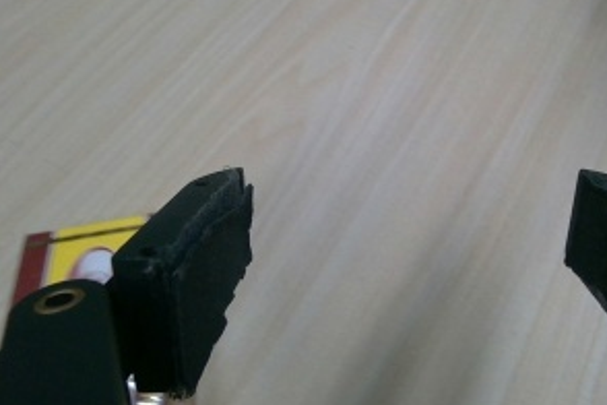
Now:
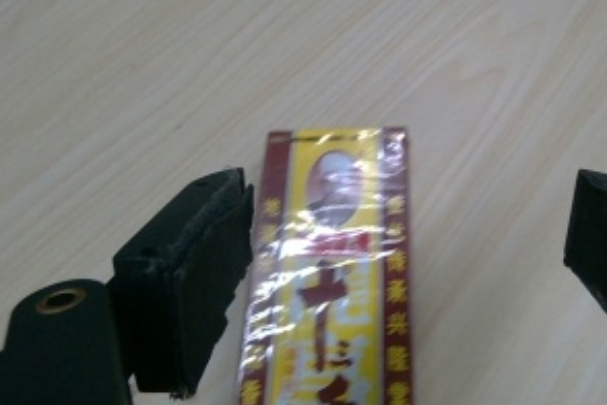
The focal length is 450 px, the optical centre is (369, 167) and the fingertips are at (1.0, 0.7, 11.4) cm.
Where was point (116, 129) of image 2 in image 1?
out of view
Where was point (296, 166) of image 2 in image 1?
[53, 268]
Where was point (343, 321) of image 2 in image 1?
out of view
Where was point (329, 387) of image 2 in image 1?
out of view
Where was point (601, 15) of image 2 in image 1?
[404, 51]
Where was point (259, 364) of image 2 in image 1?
out of view
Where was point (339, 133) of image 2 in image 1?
[104, 225]
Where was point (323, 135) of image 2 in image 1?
[86, 231]
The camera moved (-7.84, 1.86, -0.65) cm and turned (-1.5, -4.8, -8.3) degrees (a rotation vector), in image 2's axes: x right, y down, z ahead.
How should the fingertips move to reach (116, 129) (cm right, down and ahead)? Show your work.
In image 1: out of view, so can't triangulate
Depth by eye ≈ 23.0 cm
Right of the camera ≈ -13.1 cm
Down from the camera ≈ -2.0 cm
From the fingertips = (right, down, depth) - fingertips = (-13.1, -2.0, 23.0) - (1.0, 0.7, 11.4) = (-14.1, -2.7, 11.6) cm
Between the fingers? no
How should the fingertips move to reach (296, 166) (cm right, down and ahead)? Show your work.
In image 1: (53, 268)
Lens distortion: small
Corrected for the turn = (53, 268) rotated by (1.5, 4.8, 8.3) degrees = (98, 209)
Shift in x = 98 - 296 = -198 px
Pixels from centre = 98 - 369 = -271 px
Depth = (focal length * move right - pixels from centre * move ahead) / shift = (450 * (-7.84) - (-271) * (-0.65)) / (-198) = (-3528 - 176.15) / (-198) = -3704.15 / (-198) = 18.7 cm
Right of the camera = (x - centre x) * depth / focal length = (296 - 369) * 18.7 / 450 = -3.0 cm
Down from the camera = (y - centre y) * depth / focal length = (166 - 167) * 18.7 / 450 = 0.0 cm
From the fingertips = (right, down, depth) - fingertips = (-3.0, 0.0, 18.7) - (1.0, 0.7, 11.4) = (-4.0, -0.7, 7.3) cm
Between the fingers? no
